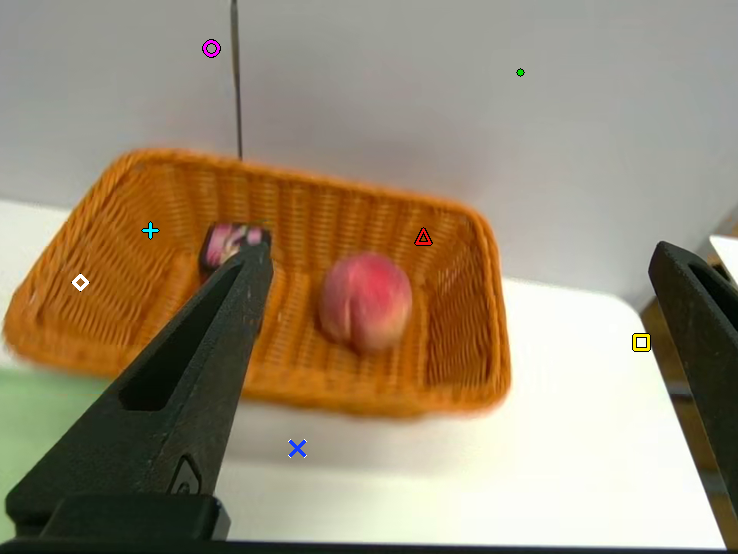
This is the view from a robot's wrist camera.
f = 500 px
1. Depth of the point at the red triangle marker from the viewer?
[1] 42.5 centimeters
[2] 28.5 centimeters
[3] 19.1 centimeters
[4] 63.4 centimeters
[1] 42.5 centimeters
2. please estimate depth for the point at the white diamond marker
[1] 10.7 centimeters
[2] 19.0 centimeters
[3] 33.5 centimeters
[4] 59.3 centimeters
[3] 33.5 centimeters
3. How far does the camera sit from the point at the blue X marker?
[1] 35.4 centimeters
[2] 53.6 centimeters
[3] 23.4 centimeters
[1] 35.4 centimeters
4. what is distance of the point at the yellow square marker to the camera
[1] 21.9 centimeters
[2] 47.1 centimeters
[2] 47.1 centimeters
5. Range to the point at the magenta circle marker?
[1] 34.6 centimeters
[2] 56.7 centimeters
[1] 34.6 centimeters
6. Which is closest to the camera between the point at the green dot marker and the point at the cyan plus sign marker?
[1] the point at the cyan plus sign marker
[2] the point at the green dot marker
[2] the point at the green dot marker
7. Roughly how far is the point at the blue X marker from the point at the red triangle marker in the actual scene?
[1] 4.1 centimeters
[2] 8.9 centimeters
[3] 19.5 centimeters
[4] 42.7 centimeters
[3] 19.5 centimeters
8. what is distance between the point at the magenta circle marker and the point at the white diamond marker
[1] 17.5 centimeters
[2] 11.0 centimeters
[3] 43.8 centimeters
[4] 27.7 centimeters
[1] 17.5 centimeters
